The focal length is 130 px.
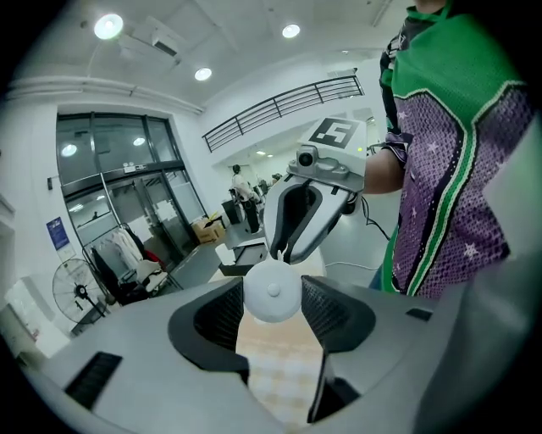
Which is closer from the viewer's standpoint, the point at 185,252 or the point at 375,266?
the point at 375,266

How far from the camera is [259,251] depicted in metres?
0.760

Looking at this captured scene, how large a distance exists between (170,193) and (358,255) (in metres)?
4.600

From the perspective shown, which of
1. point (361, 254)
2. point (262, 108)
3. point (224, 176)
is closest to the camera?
point (361, 254)

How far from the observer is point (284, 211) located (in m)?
0.149

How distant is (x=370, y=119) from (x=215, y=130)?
6.253 metres

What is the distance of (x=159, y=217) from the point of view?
275.3cm

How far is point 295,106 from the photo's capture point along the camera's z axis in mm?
3588

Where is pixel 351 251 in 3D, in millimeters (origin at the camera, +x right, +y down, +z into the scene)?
(1103, 497, 1549)

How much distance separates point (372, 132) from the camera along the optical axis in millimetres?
4027

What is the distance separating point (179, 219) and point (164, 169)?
1600mm

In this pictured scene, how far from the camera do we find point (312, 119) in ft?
12.013

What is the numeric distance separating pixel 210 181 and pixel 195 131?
2230 mm

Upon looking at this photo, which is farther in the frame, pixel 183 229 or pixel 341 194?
pixel 183 229

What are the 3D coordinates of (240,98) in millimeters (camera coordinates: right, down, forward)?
(-1185, -4463, 3847)

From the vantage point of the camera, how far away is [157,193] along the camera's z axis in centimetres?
281.8

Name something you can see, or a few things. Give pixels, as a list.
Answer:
- round white tape measure (273,291)

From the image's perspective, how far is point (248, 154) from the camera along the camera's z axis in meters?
5.730
